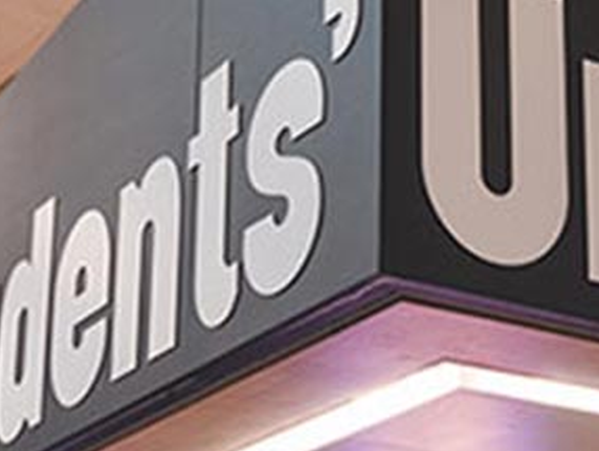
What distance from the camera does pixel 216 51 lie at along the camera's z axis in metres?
2.69

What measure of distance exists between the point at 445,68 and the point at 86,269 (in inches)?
39.3

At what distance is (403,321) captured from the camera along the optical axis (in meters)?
2.25

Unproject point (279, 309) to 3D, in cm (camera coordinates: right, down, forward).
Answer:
(-2, 10, 234)

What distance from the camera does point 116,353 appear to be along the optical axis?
2879mm

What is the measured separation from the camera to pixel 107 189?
3.04 meters

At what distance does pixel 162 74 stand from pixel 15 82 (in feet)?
2.92

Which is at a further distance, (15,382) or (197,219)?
(15,382)

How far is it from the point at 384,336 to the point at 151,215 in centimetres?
62

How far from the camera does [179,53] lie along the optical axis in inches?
112

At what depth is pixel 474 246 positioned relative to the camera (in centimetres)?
219

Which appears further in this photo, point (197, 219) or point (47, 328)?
point (47, 328)

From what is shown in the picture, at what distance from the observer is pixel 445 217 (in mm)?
2182

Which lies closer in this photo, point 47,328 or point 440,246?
point 440,246

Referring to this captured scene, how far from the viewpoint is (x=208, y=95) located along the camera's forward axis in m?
2.68

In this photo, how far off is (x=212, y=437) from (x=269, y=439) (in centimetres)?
9

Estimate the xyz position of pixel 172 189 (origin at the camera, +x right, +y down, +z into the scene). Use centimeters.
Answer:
(-18, -5, 276)

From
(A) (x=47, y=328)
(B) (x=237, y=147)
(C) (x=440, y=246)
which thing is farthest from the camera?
(A) (x=47, y=328)

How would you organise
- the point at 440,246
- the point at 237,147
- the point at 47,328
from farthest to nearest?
the point at 47,328 > the point at 237,147 > the point at 440,246

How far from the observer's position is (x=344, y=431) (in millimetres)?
2738

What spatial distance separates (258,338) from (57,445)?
0.79 m

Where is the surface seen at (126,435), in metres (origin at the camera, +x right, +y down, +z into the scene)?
(-0.27, 0.32, 2.91)

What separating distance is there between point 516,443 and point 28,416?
89cm
